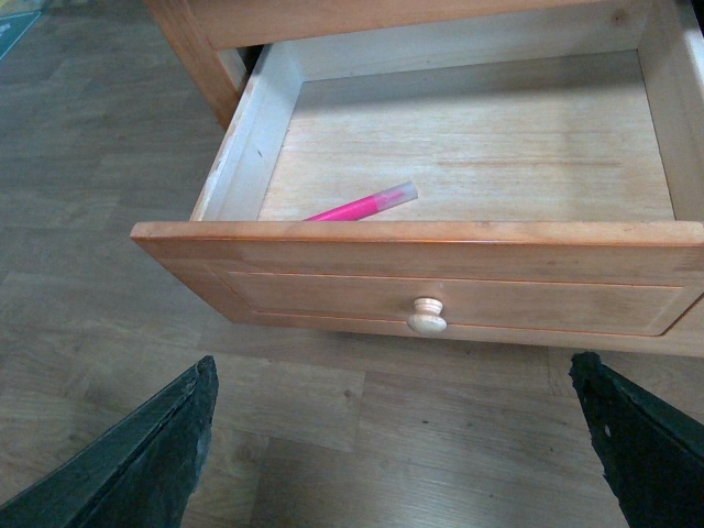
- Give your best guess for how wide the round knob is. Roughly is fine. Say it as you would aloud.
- Twenty millimetres
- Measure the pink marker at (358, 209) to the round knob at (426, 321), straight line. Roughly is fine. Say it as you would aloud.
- One hundred thirty-three millimetres
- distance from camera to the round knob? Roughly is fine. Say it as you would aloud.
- Two hundred seventy-two millimetres
